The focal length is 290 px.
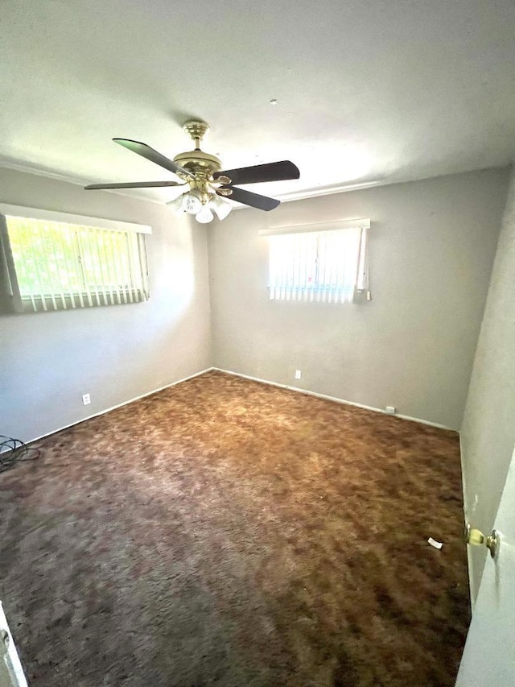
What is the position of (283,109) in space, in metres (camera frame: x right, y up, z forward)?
(0.14, 1.23, 1.53)

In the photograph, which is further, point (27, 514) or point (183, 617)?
point (27, 514)

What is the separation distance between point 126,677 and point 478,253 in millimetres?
3430

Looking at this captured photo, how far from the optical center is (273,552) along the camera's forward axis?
1625mm

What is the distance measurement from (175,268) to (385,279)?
2544 millimetres

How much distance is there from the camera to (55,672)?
3.73 feet

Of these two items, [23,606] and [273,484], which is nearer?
[23,606]

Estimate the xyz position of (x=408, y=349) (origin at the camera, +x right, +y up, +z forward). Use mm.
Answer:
(1524, -65, 2930)

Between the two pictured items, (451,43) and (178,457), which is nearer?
(451,43)

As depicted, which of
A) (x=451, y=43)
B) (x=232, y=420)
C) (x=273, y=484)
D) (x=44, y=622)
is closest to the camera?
(x=451, y=43)

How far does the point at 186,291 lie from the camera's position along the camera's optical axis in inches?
157

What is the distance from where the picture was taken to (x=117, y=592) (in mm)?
1420

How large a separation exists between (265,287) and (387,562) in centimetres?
299

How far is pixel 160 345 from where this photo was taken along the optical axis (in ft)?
12.4

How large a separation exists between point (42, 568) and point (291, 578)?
1.32 metres

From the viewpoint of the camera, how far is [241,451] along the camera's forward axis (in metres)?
2.55

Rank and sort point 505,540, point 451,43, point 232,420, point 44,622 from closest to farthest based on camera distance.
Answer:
point 505,540
point 451,43
point 44,622
point 232,420

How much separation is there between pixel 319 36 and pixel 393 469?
8.52ft

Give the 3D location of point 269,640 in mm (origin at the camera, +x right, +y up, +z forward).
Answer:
(53, -1266, 1236)

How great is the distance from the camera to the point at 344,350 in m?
3.32

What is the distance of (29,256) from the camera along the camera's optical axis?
2.49 meters

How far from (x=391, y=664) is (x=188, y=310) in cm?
372

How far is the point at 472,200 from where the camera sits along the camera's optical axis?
2.43 metres
